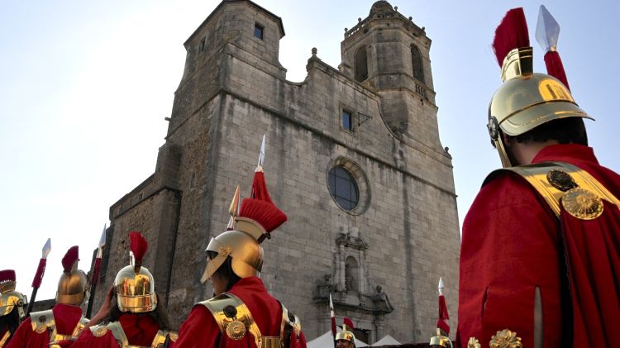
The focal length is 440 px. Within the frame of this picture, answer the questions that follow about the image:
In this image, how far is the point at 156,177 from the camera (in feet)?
48.5

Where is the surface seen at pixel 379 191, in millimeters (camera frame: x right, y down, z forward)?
(2679, 666, 16828)

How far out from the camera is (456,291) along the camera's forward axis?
17984 millimetres

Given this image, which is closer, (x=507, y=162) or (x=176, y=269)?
(x=507, y=162)

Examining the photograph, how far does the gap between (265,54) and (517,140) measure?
14713 millimetres

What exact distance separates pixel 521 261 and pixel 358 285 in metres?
13.7

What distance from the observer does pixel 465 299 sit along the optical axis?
4.56 feet

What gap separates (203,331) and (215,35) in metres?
15.0

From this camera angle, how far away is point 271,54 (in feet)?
51.9

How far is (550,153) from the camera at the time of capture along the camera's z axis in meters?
1.64

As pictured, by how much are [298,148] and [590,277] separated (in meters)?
13.6

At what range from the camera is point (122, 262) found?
15891 millimetres

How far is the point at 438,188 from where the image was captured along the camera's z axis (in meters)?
19.2

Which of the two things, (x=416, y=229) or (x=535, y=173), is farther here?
(x=416, y=229)

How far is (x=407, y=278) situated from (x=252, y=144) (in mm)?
7550

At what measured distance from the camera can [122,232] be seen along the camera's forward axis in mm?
16953

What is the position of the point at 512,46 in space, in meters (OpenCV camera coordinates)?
(0.91, -0.57, 1.96)

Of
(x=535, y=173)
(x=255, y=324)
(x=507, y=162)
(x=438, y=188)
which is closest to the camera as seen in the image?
(x=535, y=173)

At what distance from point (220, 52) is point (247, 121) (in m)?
2.78

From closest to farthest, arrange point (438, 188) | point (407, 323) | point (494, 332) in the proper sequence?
point (494, 332) → point (407, 323) → point (438, 188)

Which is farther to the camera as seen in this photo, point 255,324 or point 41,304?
point 41,304

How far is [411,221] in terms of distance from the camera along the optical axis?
680 inches

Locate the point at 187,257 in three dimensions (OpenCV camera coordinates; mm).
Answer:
(-3438, 2338, 12289)
